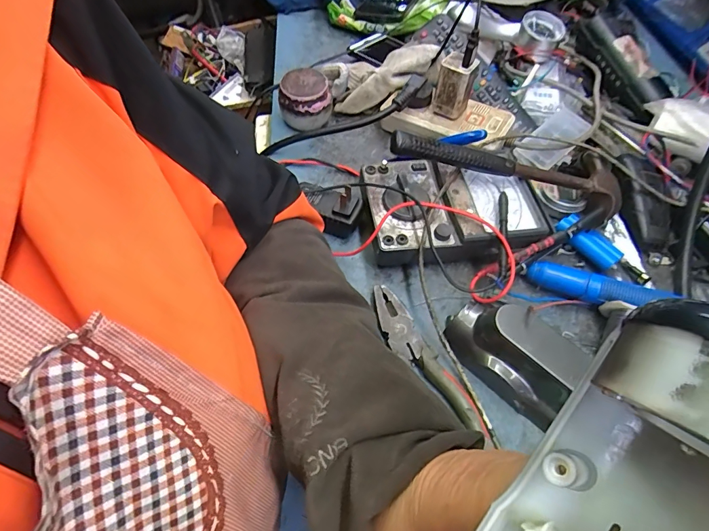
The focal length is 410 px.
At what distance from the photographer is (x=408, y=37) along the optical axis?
0.595m

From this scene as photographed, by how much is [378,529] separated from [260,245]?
0.608 feet

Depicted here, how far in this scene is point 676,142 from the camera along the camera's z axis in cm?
46.9

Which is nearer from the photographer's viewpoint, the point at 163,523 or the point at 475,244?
the point at 163,523

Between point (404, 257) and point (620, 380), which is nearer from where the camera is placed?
point (620, 380)

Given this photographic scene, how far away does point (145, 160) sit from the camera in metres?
0.184

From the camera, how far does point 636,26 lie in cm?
60.9

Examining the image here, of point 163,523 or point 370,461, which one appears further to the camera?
point 370,461

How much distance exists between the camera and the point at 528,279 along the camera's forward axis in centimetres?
40.3

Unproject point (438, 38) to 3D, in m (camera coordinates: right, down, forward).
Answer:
(0.107, -0.289, 0.517)

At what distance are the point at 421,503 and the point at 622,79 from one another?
0.594 metres

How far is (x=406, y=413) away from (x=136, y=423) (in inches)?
5.27

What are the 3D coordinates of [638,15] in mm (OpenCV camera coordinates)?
(456, -399, 648)

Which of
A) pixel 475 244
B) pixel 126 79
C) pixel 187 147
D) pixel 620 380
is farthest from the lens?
pixel 475 244

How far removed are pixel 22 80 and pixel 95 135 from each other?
33 millimetres

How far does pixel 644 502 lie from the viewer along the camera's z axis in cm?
12.7

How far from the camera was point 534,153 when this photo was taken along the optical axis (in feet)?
1.530

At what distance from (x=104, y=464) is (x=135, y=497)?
0.018 meters

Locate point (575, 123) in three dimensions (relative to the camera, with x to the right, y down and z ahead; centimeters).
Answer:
(26.0, -16.7, 47.7)

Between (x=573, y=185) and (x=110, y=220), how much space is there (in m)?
0.428

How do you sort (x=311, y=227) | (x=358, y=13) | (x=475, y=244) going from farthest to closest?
(x=358, y=13) → (x=475, y=244) → (x=311, y=227)

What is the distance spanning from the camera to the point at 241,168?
0.884 feet

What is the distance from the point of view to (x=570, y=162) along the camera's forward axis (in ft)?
1.568
